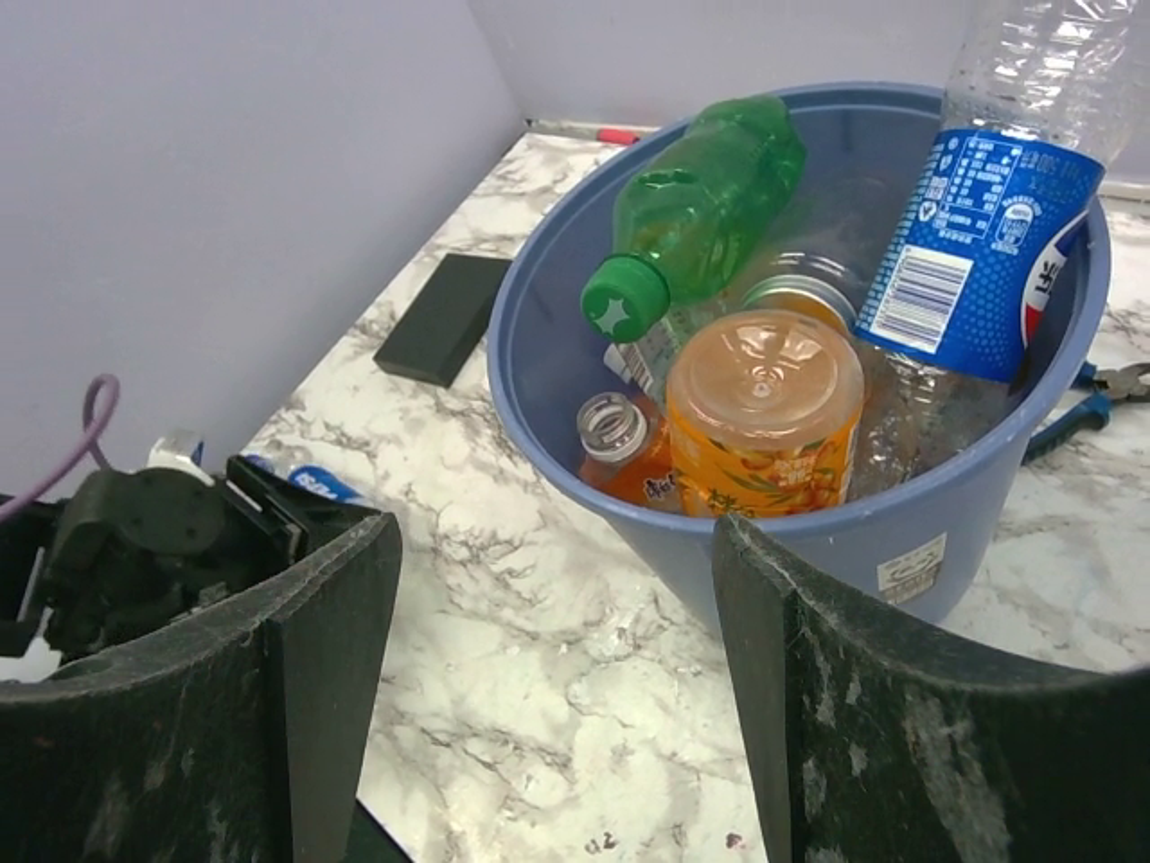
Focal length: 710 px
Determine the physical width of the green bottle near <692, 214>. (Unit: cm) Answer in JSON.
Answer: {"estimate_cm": 5.7}
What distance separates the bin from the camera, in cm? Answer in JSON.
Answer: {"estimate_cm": 26.2}
